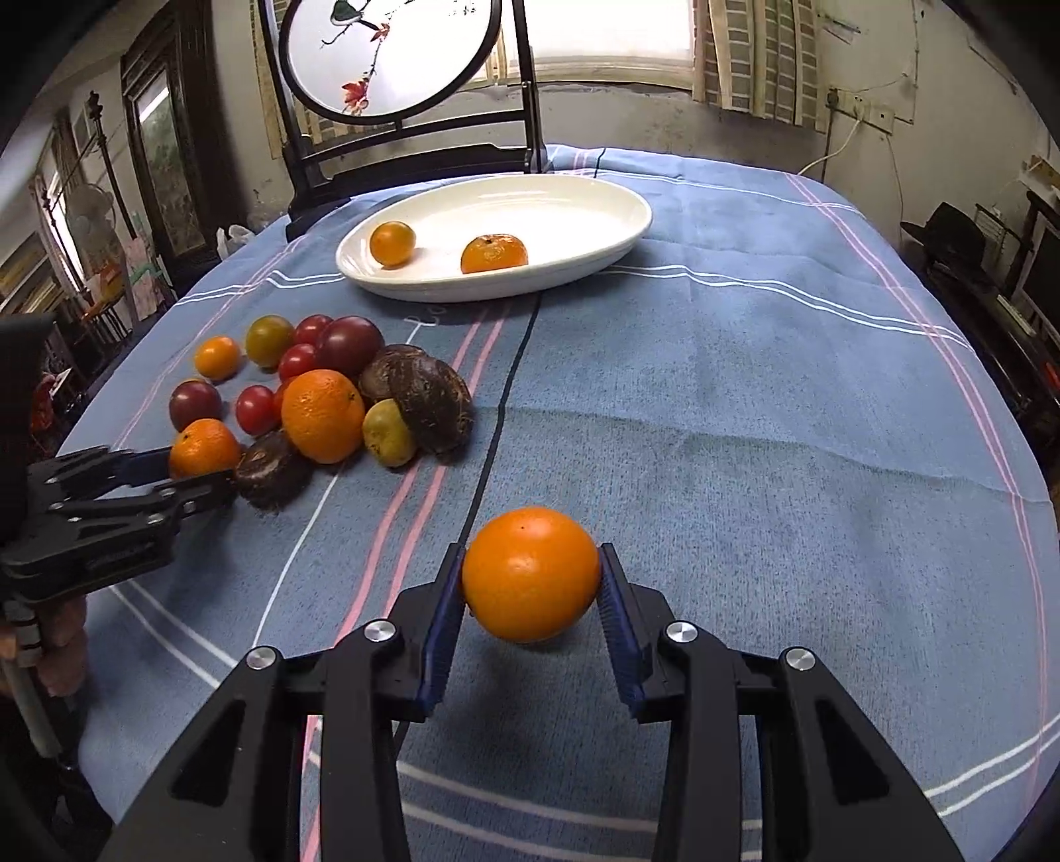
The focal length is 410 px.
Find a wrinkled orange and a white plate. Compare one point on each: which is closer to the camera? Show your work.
Wrinkled orange: pixel (531, 567), depth: about 9.7 cm
White plate: pixel (576, 225), depth: about 31.4 cm
Depths: 9.7 < 31.4
Closer to the camera: wrinkled orange
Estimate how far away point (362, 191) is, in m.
0.449
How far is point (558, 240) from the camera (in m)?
0.299
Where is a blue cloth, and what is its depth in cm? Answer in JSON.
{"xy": [756, 405], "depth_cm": 17.7}
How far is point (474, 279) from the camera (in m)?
0.211
